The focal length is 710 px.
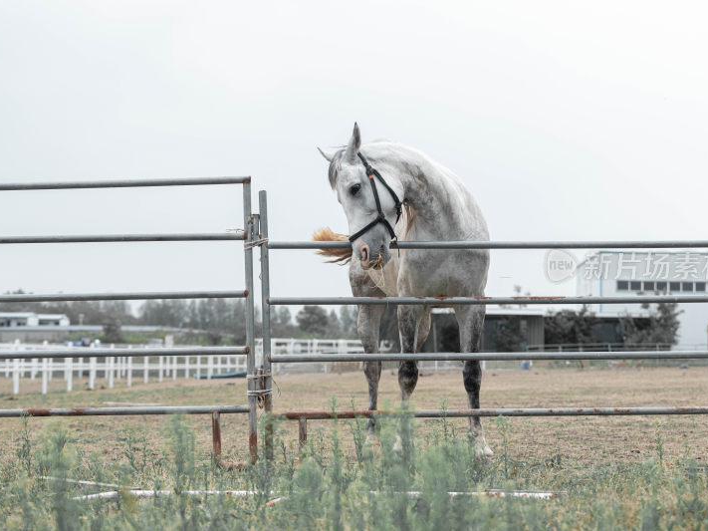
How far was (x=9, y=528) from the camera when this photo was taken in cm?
221

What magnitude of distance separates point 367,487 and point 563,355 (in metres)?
1.95

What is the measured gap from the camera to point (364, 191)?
4.15 metres

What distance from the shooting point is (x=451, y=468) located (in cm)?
220

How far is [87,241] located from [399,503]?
116 inches

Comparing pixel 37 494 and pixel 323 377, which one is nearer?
pixel 37 494

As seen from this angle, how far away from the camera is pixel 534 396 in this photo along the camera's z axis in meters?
11.1

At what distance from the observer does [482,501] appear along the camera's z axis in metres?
1.98

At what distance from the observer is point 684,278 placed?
6.37 meters

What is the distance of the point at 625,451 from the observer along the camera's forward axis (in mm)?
4479

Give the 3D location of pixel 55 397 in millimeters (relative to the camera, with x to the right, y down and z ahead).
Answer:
(-5723, 2519, 13723)

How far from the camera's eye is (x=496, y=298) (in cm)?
410

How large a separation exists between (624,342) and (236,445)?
38.4 meters

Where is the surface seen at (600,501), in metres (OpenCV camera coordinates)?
(0.81, 0.77, 2.30)

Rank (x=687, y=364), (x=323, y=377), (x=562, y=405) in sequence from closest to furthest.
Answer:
1. (x=562, y=405)
2. (x=323, y=377)
3. (x=687, y=364)

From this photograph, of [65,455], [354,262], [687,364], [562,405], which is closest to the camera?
[65,455]

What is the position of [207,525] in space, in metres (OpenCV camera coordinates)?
(-0.46, 0.82, 2.24)

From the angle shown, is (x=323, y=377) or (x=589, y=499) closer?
(x=589, y=499)

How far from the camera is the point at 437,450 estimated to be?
2077mm

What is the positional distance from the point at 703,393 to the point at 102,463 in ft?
32.7

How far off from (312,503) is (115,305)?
47.4 metres

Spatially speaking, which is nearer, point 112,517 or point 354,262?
point 112,517

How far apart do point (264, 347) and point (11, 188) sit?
1.83 meters
